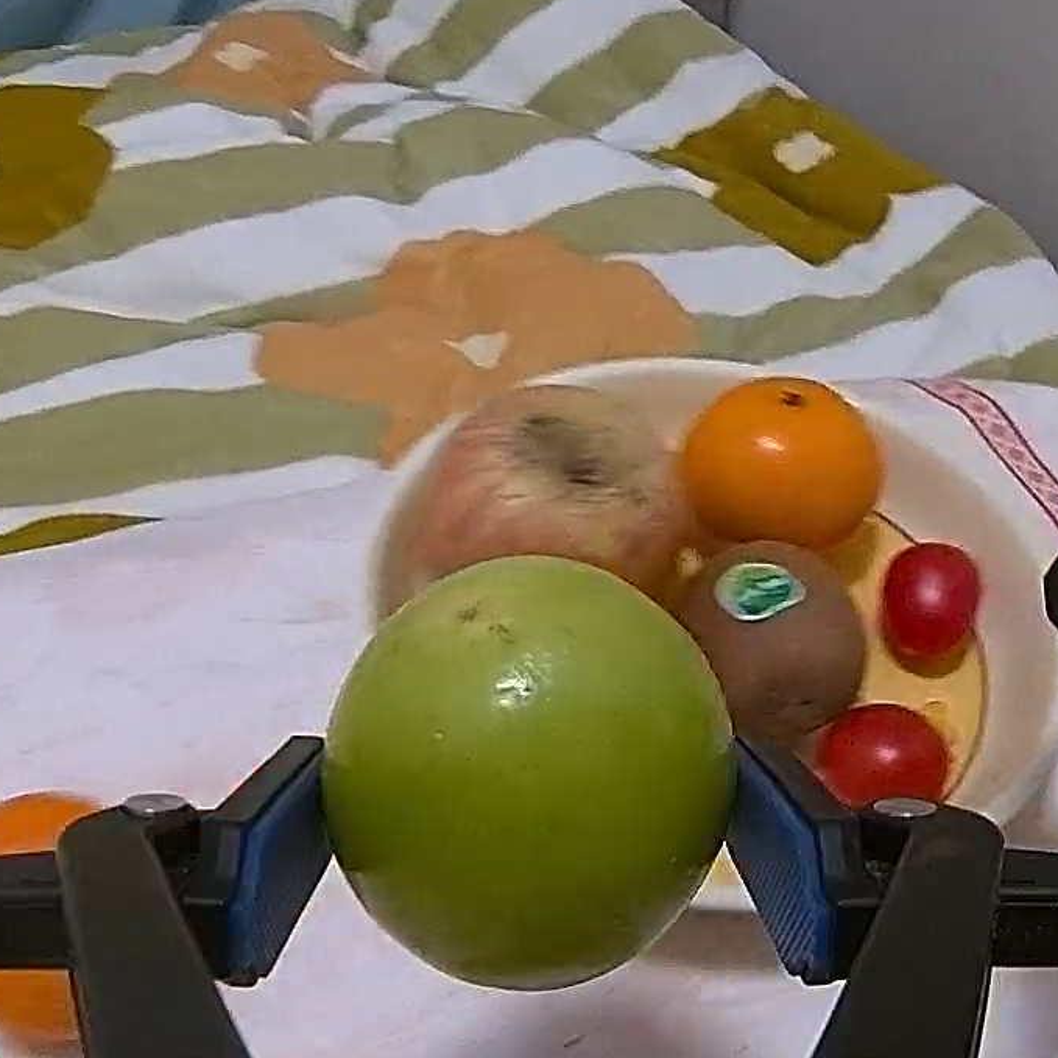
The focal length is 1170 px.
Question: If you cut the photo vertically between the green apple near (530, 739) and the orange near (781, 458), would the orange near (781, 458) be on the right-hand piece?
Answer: yes

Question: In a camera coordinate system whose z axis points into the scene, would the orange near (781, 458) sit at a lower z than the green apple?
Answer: no

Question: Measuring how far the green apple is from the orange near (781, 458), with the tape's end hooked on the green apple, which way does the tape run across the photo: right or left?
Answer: right

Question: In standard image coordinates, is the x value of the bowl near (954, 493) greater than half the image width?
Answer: yes

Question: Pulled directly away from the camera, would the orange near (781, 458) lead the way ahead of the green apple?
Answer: yes

